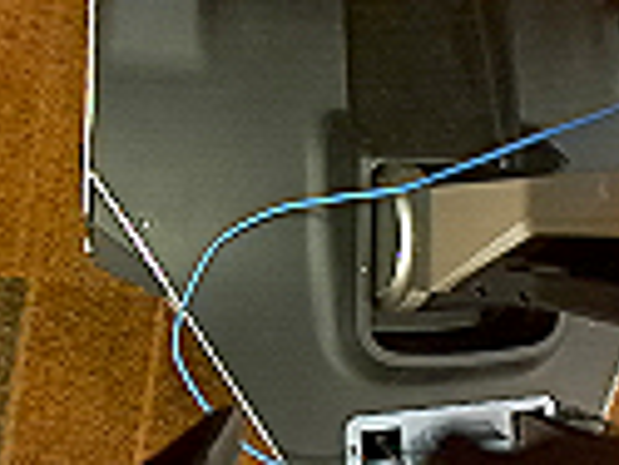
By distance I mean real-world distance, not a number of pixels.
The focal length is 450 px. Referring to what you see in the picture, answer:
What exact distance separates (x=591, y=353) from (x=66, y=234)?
67.3 cm

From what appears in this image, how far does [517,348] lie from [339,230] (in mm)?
201

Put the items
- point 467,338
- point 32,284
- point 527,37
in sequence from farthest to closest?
point 32,284 > point 527,37 > point 467,338

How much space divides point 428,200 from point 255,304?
169mm

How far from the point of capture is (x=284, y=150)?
400 mm

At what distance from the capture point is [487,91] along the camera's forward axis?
500mm

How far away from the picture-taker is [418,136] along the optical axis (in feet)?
1.529

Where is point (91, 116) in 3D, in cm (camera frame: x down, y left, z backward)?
(-9.5, 17.8, -36.7)

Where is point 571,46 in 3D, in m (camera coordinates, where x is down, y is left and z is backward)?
(-0.208, -0.293, -0.503)

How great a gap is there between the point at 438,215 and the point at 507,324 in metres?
0.231

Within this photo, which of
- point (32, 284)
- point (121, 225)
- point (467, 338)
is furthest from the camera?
point (32, 284)

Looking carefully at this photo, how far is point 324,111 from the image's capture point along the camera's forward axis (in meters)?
0.413

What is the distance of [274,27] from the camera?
413 millimetres

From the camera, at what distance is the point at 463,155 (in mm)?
475

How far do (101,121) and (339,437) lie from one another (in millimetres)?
336

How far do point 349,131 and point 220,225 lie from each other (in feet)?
0.467

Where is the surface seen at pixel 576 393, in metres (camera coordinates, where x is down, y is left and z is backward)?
(0.166, -0.276, -0.465)

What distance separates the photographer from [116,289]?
2.149 feet

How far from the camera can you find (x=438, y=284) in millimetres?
307

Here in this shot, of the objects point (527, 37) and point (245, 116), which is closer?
point (245, 116)

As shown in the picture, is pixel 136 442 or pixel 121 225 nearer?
pixel 121 225

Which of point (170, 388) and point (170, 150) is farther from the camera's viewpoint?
point (170, 388)

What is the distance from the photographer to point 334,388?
392 millimetres
